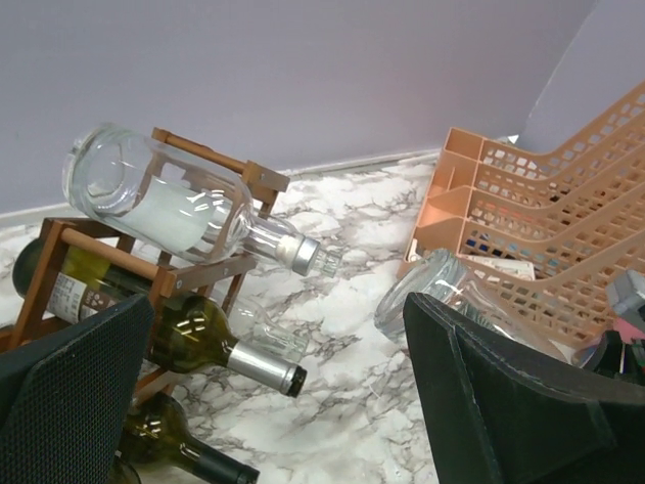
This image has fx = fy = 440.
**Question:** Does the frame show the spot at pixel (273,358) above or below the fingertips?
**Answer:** Below.

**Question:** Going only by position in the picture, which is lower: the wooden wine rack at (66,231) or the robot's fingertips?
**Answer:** The robot's fingertips.

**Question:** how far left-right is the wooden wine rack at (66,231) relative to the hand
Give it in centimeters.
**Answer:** left: 18.8

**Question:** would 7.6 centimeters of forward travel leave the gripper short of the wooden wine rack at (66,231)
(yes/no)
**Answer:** Yes.

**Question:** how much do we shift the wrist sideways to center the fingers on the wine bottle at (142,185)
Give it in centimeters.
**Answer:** left: 13.7

